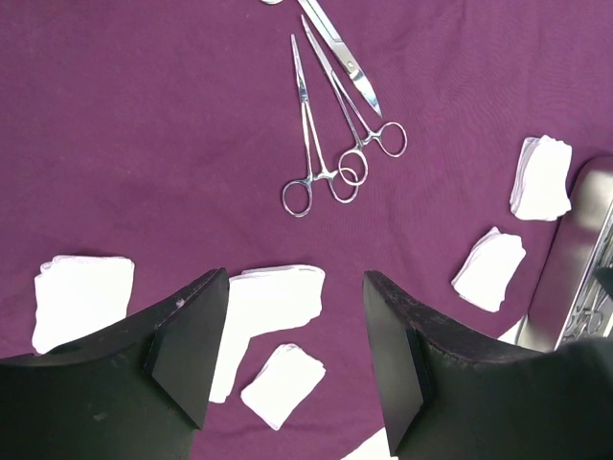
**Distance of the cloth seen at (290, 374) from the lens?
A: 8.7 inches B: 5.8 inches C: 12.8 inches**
C

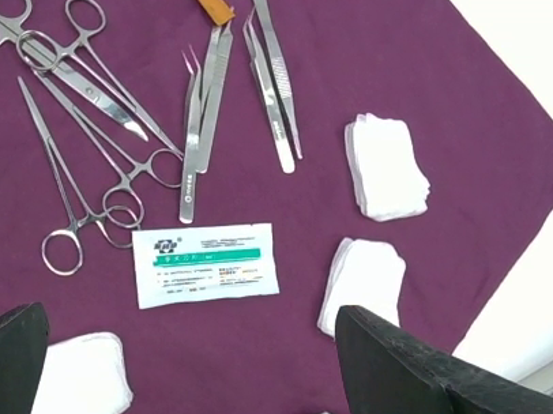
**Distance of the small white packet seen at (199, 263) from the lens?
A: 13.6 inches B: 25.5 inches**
A

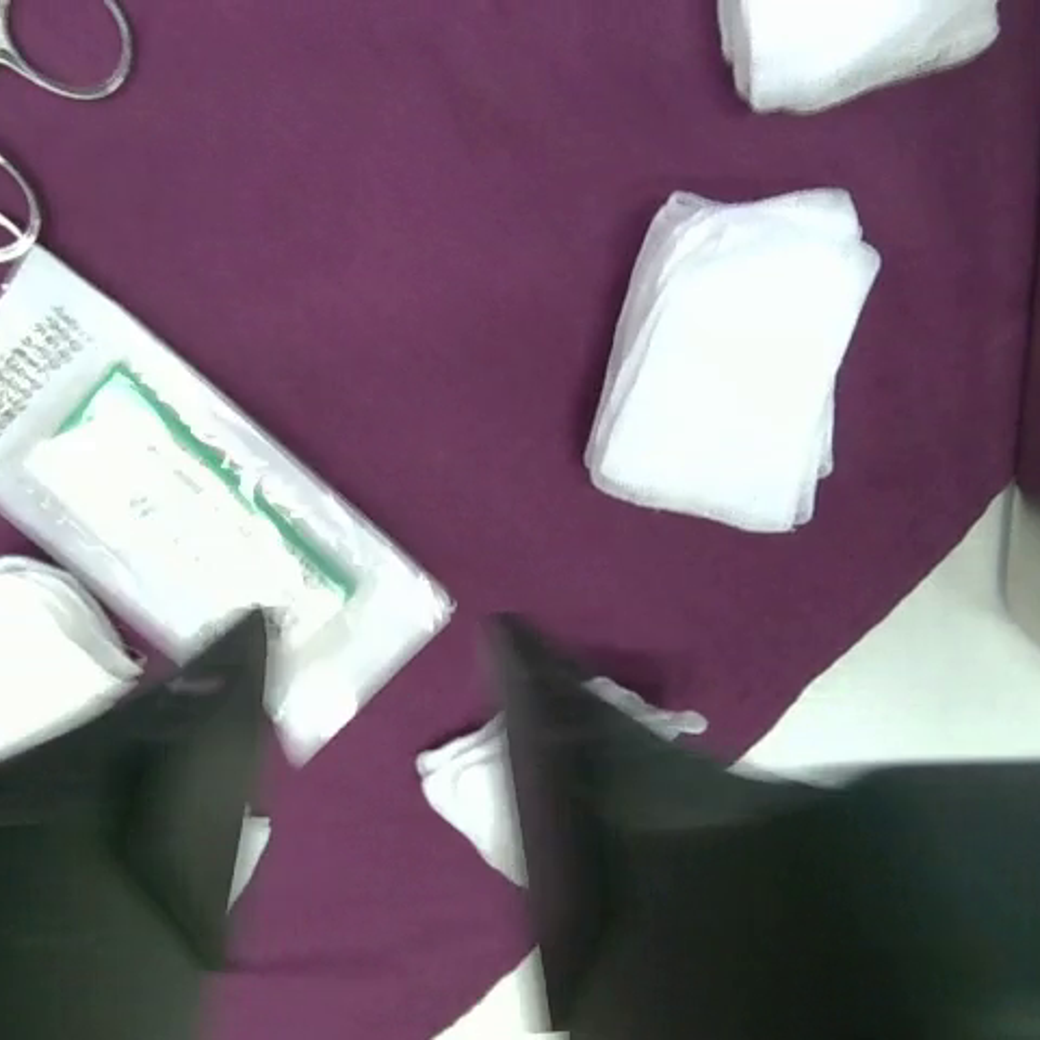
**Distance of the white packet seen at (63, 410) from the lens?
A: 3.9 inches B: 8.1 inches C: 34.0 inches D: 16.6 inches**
B

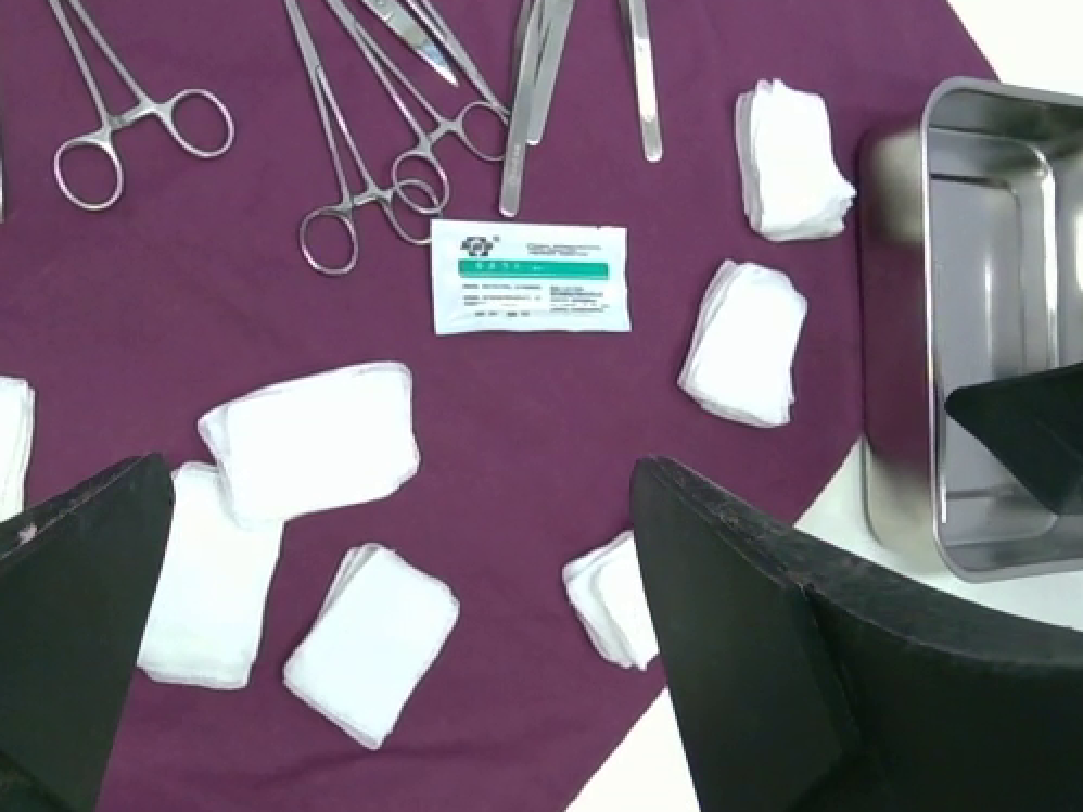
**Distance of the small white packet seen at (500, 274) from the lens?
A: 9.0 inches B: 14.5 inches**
B

